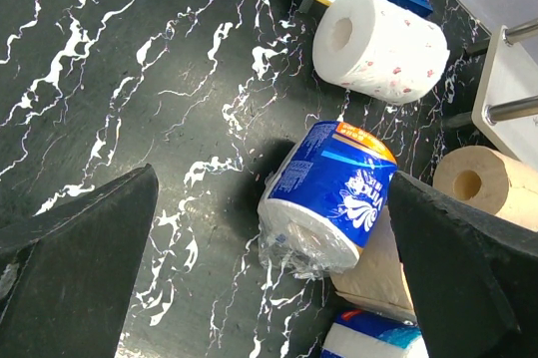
[request] Reading across the image the way English is read, which one comes earlier, the tan roll @ 479,177 or the white roll @ 377,50?
[reply] the white roll
[request] Moving a pointer leftward across the image, is the white roll @ 377,50 reached after the tan roll @ 479,177?
[reply] yes
